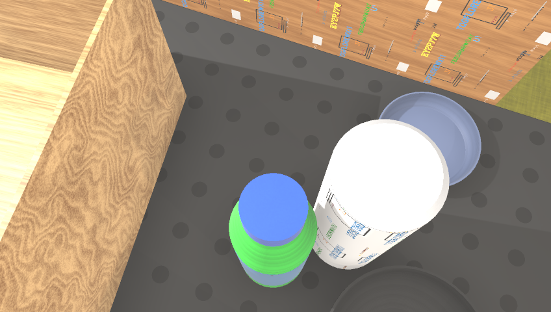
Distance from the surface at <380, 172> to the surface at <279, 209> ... 1.8 inches
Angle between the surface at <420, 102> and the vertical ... 33 degrees
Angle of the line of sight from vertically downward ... 21 degrees
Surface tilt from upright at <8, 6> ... 0 degrees
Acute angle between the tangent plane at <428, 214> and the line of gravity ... 46 degrees
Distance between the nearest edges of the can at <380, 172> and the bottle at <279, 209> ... 0.2 inches
